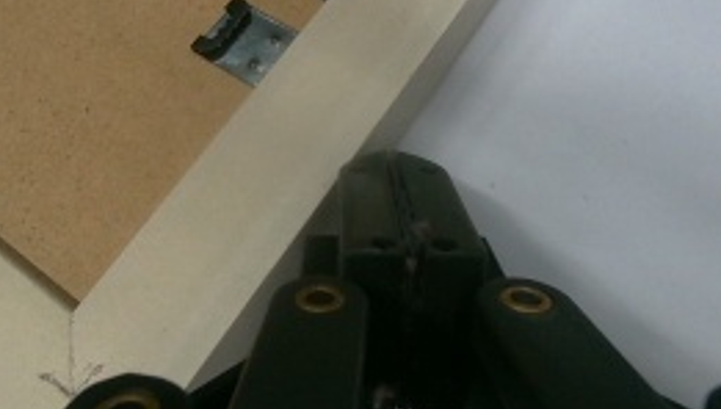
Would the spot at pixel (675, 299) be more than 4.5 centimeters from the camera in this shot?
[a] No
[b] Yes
b
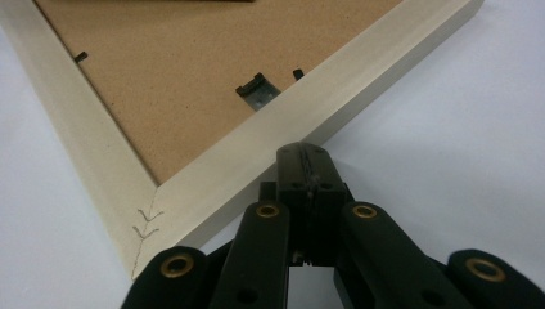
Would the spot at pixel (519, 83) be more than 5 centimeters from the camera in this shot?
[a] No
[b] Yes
b
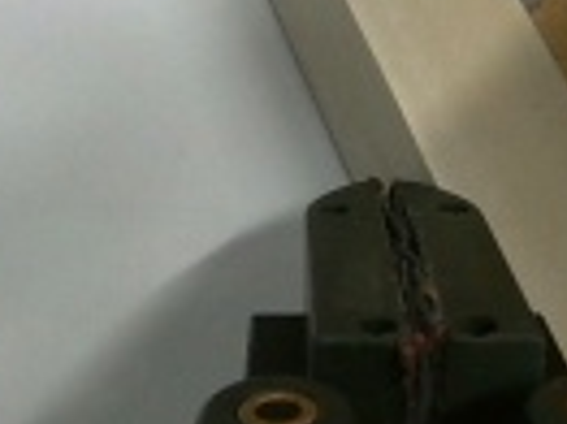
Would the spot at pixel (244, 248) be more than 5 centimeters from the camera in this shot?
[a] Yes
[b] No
a
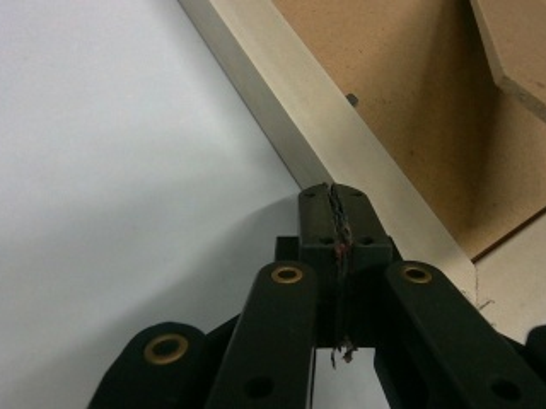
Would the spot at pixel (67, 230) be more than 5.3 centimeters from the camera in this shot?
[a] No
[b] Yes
b
